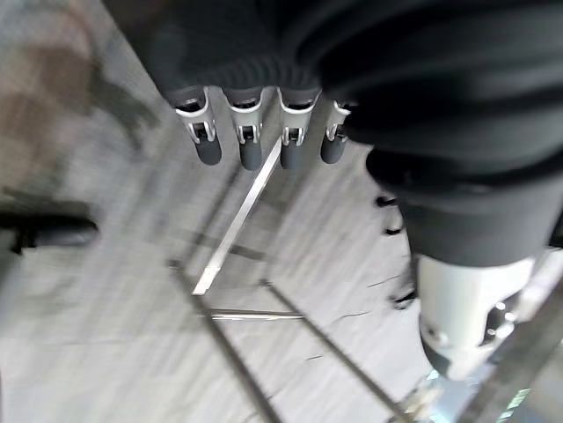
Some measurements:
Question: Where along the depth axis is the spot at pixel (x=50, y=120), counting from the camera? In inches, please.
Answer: about 18.5 in

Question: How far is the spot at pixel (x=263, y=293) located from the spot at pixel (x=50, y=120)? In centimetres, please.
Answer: about 79.9 cm

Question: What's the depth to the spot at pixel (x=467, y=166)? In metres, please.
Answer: about 0.050 m

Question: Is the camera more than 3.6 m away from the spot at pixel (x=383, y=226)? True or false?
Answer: false

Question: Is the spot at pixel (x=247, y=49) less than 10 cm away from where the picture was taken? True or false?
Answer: true

